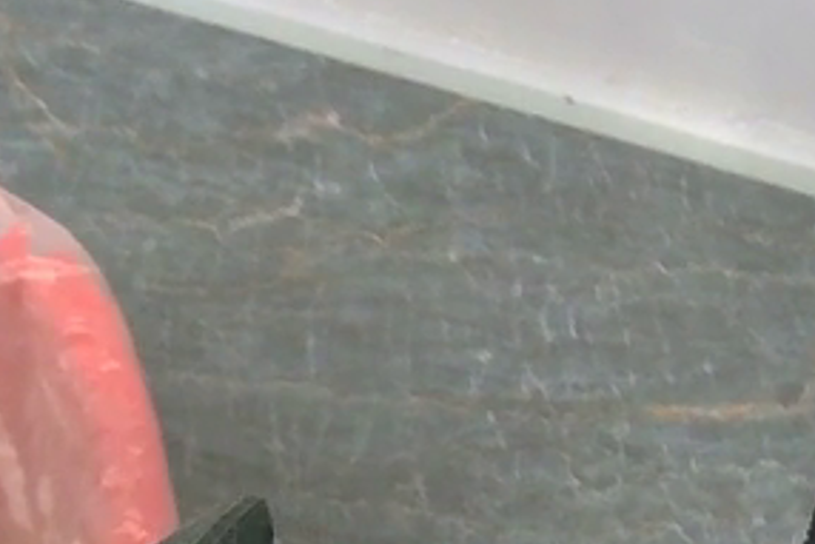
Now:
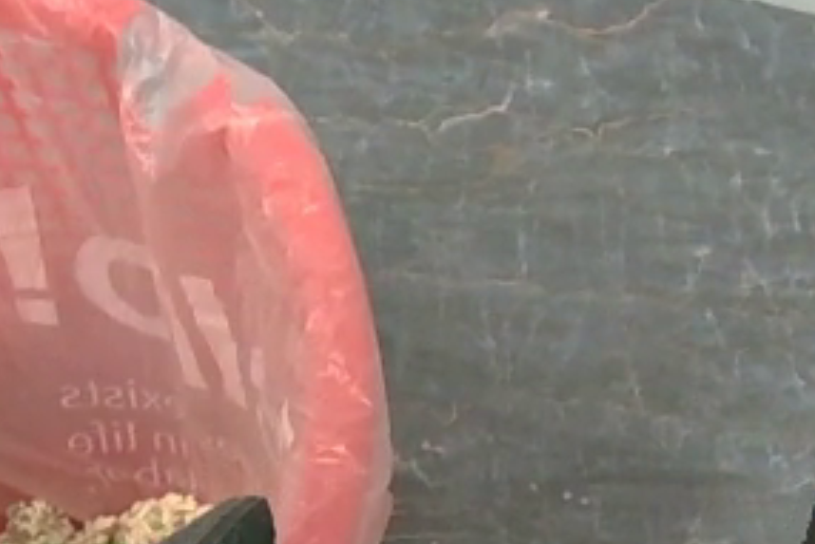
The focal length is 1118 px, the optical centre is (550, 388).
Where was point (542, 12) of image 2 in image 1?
[333, 117]
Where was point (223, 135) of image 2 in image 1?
[19, 285]
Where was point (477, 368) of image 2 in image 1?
[265, 471]
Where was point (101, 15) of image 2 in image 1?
out of view
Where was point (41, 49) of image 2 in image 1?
out of view
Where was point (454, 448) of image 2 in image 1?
out of view
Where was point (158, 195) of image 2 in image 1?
out of view
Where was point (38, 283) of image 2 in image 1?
out of view
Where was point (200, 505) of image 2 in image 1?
out of view
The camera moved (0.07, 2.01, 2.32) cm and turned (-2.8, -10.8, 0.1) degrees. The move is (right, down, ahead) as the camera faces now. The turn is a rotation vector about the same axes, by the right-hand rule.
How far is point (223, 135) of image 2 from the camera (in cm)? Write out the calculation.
Same point in image 1: (19, 285)
Lens distortion: small
With the camera's turn undone = (19, 285) rotated by (2.8, 10.8, -0.1) degrees = (256, 239)
Parallax in y = 239 - 135 = 104 px
Pixels from centre = 239 - 388 = -149 px
Depth = (focal length * move down - pixels from centre * move ahead) / parallax = (1118 * 2.01 - (-149) * 2.32) / 104 = (2247.18 - (-345.68)) / 104 = 2592.86 / 104 = 24.9 cm
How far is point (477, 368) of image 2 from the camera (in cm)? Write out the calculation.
Same point in image 1: (265, 471)
Lens distortion: small
With the camera's turn undone = (265, 471) rotated by (2.8, 10.8, -0.1) degrees = (482, 415)
Parallax in y = 415 - 368 = 47 px
Pixels from centre = 415 - 388 = 27 px
Depth = (focal length * move down - pixels from centre * move ahead) / parallax = (1118 * 2.01 - 27 * 2.32) / 47 = (2247.18 - 62.64) / 47 = 2184.54 / 47 = 46.5 cm
